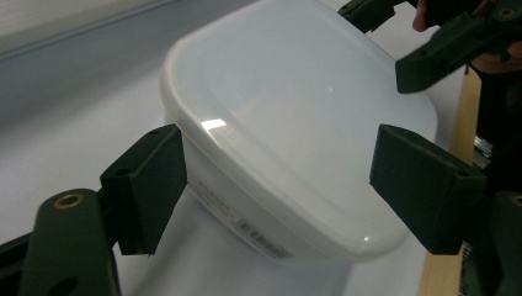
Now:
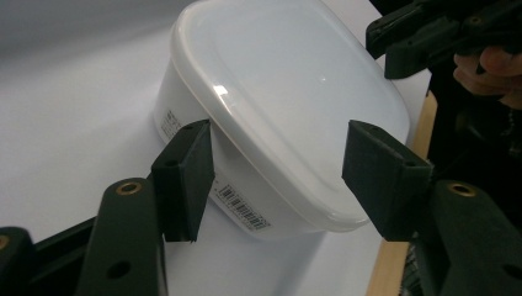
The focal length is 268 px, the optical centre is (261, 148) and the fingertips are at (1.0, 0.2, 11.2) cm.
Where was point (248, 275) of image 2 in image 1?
out of view
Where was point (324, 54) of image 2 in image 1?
[327, 61]
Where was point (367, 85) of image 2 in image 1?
[385, 88]
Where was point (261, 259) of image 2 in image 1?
[290, 286]
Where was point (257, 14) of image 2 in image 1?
[248, 34]
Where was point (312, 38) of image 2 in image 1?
[311, 47]
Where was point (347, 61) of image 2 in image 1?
[358, 63]
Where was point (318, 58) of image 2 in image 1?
[320, 67]
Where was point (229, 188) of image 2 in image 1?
[244, 221]
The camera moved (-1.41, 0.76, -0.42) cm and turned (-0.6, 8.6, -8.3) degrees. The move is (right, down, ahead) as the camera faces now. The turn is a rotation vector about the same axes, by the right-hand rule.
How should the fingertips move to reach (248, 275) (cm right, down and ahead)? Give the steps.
Same point in image 1: out of view, so can't triangulate
Estimated depth ≈ 13.5 cm
Right of the camera = (x - centre x) × depth / focal length = (248 - 261) × 13.5 / 268 = -0.7 cm
Down from the camera = (y - centre y) × depth / focal length = (275 - 148) × 13.5 / 268 = 6.4 cm
From the fingertips = (right, down, depth) - fingertips = (-0.7, 6.4, 13.5) - (1.0, 0.2, 11.2) = (-1.7, 6.2, 2.3) cm
Would the fingertips close on that exact spot? no
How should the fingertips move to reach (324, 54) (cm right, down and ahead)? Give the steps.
Same point in image 1: (327, 61)
Lens distortion: small
Without the rotation = (327, 61) rotated by (0.6, -8.6, 8.3) degrees = (297, 68)
Shift in x = 297 - 324 = -27 px
Pixels from centre = 297 - 261 = 36 px
Depth = (focal length × move right - pixels from centre × move ahead) / shift = (268 × (-1.41) - 36 × (-0.42)) / (-27) = (-377.88 - (-15.12)) / (-27) = -362.76 / (-27) = 13.4 cm
Right of the camera = (x - centre x) × depth / focal length = (324 - 261) × 13.4 / 268 = 3.2 cm
Down from the camera = (y - centre y) × depth / focal length = (54 - 148) × 13.4 / 268 = -4.7 cm
From the fingertips = (right, down, depth) - fingertips = (3.2, -4.7, 13.4) - (1.0, 0.2, 11.2) = (2.2, -4.9, 2.2) cm
Would the fingertips close on that exact spot? no
